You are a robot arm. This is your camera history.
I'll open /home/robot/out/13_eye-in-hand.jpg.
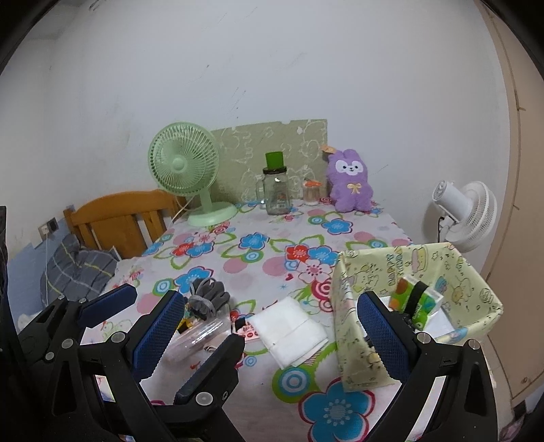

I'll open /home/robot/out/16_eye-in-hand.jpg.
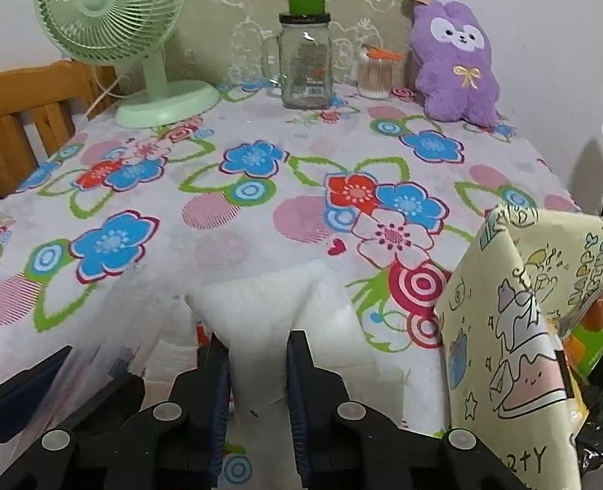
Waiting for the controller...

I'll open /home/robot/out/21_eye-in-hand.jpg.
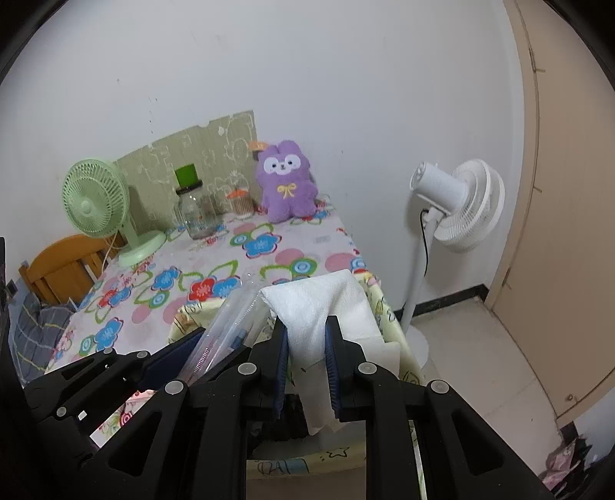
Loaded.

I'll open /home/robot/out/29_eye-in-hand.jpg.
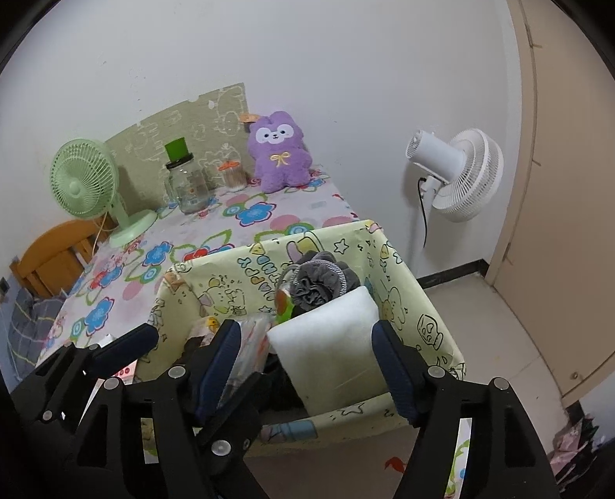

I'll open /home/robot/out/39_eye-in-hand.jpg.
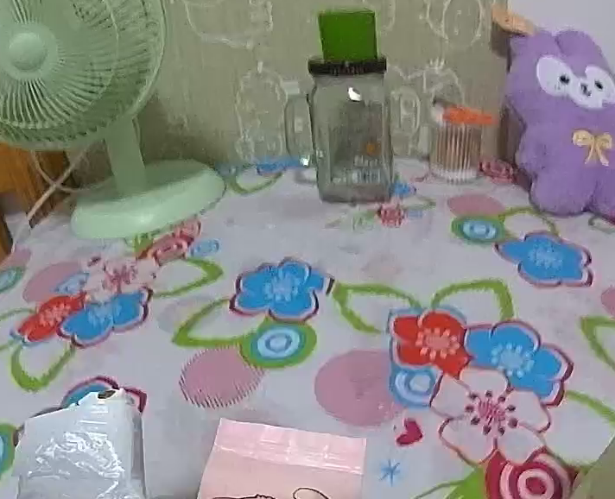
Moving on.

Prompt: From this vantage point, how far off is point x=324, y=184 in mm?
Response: 525 mm.

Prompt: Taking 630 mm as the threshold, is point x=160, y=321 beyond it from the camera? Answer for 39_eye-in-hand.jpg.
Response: No.

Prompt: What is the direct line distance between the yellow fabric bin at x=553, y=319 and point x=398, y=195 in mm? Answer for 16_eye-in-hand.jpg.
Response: 190 mm.

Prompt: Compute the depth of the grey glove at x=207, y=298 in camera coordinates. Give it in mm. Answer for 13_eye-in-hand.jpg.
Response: 265 mm.

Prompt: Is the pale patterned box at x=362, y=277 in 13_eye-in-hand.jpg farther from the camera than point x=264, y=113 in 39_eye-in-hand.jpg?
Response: No.

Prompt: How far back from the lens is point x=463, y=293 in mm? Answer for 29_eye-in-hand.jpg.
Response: 1078 mm.

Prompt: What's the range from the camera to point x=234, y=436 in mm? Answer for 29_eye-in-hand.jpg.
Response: 57 mm.

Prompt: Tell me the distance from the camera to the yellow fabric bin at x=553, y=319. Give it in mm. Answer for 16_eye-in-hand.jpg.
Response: 197 mm.

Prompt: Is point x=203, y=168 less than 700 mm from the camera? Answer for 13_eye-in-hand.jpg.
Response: Yes.

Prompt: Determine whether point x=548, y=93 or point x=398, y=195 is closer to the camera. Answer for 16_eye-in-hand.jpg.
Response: Point x=398, y=195.

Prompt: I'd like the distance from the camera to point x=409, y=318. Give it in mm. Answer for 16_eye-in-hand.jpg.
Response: 237 mm.

